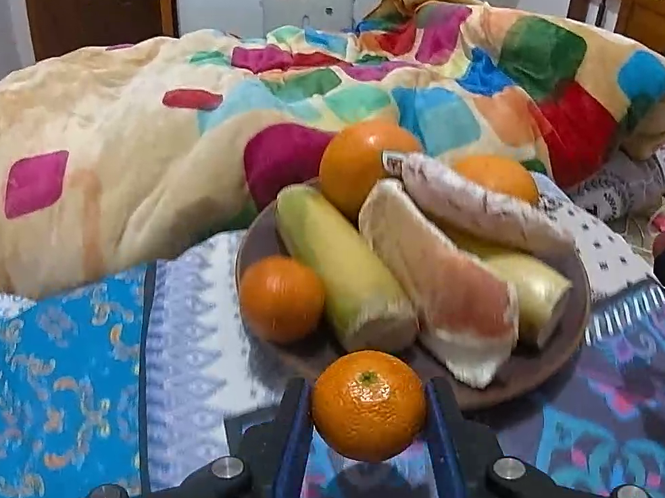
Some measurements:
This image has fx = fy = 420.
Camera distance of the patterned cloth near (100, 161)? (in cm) About 36.9 cm
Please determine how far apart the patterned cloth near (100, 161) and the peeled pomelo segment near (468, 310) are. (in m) About 0.418 m
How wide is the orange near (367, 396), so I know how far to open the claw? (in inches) About 1.2 in
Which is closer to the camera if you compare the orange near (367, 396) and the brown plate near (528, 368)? The orange
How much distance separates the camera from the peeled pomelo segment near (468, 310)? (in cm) About 16.1 cm
